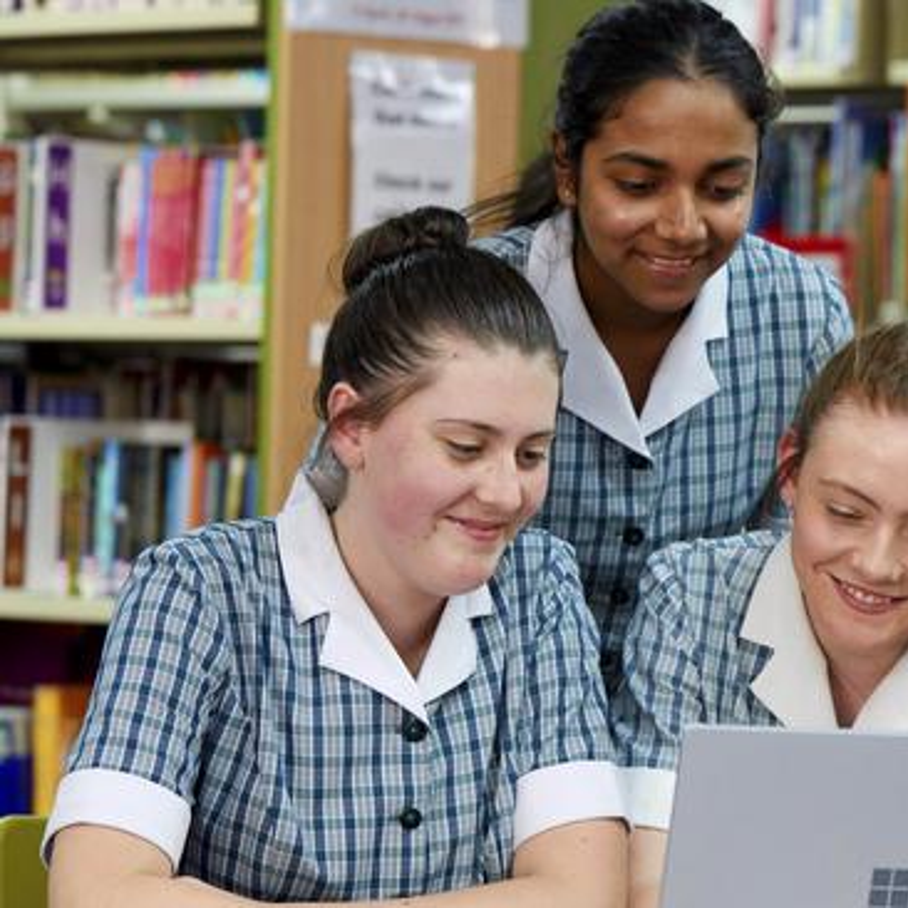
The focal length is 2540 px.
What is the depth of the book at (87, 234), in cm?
409.4
